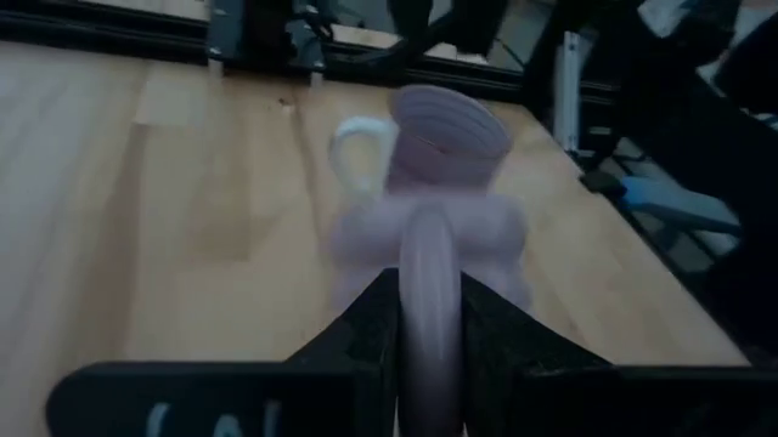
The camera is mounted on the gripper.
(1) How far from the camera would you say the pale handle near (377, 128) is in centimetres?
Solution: 25.9
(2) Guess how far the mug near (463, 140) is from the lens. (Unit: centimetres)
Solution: 27.5
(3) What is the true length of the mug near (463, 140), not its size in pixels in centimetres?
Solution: 12.1
